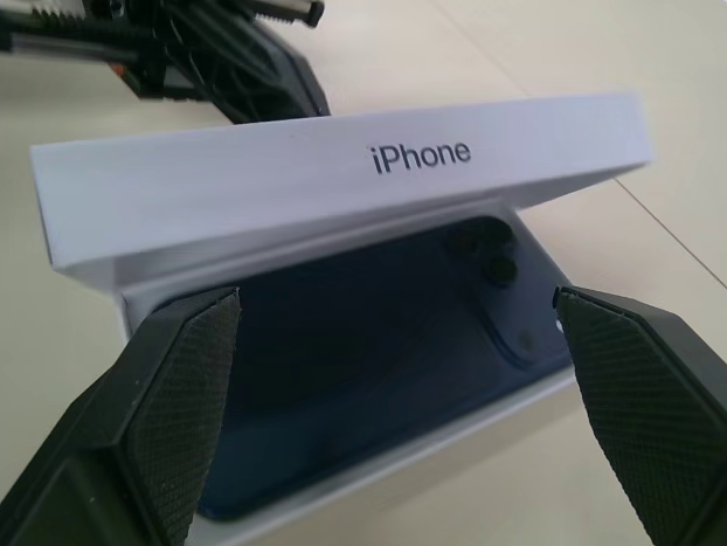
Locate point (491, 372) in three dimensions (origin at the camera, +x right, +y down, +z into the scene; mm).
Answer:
(49, 38, 176)

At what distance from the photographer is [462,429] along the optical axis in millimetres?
161

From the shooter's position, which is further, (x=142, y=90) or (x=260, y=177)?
(x=142, y=90)

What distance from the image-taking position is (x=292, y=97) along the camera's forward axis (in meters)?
0.148

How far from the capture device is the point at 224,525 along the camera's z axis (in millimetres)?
130

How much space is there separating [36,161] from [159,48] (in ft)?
0.252

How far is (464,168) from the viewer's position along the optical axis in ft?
0.430

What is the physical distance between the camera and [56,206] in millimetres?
105

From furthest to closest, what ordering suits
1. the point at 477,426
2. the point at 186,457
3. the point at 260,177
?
the point at 477,426, the point at 260,177, the point at 186,457

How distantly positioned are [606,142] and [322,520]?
5.97 inches

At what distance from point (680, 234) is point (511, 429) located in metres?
0.167

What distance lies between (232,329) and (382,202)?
55mm

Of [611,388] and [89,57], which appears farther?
[89,57]

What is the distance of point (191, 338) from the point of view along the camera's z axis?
73 mm

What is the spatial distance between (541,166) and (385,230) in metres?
0.065

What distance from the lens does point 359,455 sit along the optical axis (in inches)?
5.82

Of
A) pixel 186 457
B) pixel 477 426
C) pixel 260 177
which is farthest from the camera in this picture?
pixel 477 426

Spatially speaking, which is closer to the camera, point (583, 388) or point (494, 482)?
point (583, 388)

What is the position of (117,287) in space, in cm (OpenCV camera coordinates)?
(-7.4, 0.4, 13.7)

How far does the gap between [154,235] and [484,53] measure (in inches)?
11.96

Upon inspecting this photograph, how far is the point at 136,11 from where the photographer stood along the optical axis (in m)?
0.152

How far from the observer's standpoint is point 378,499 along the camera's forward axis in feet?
0.469

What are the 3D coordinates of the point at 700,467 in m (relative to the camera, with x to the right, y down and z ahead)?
(0.044, 0.025, 0.060)
